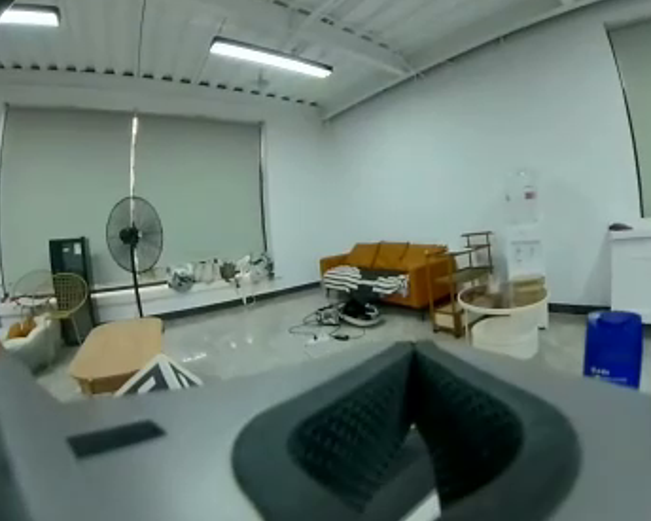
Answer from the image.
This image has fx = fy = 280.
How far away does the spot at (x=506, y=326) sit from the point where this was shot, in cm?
I'd say 175.5 cm.
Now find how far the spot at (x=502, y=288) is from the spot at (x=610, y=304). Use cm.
They're about 116.1 cm apart.
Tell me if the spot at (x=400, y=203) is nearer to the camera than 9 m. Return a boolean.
true
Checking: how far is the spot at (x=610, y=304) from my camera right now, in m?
About 1.688 m from the camera.
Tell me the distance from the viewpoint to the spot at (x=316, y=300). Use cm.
It's about 404.5 cm away.
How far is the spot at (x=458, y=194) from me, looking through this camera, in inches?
Estimated at 109.7 in.
